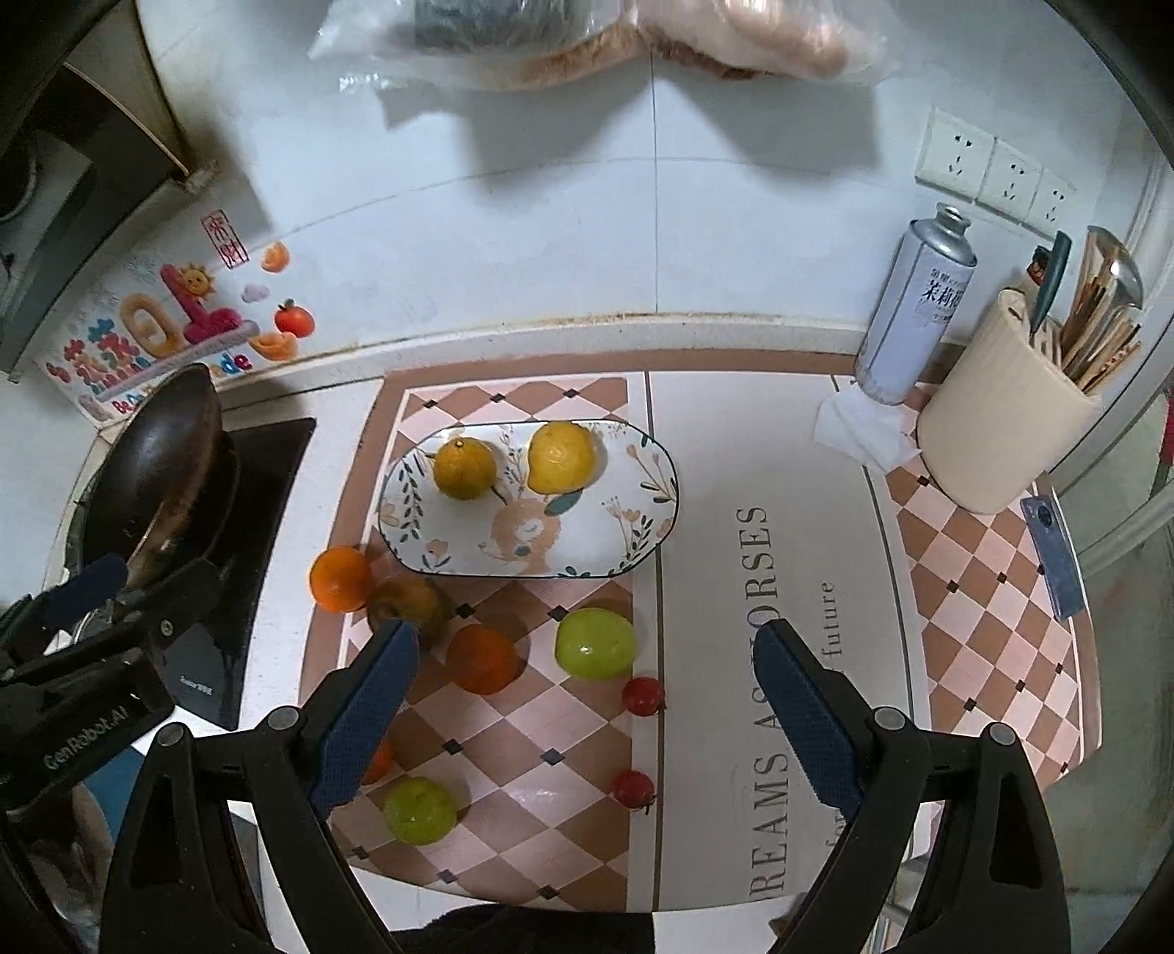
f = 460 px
**Question:** Quick check: is the green fruit at (596,643) less than 2.5 cm wide? Write 1 for yes and 0 for no.
**Answer:** 0

**Question:** To bring the green fruit at (596,643) to the white cloth at (853,425), should the robot move it toward the left or the right side of the image?
**Answer:** Right.

**Question:** Should the green fruit at (596,643) go down or up in the frame in order to reach the white cloth at (853,425)?
**Answer:** Up.

**Question:** How far should the floral ceramic plate at (601,528) move left/right, up/down and forward/back, in the camera's frame, to reach where the green fruit at (596,643) is?
**Answer:** Left by 0.6 cm; down by 7.7 cm; back by 8.8 cm.

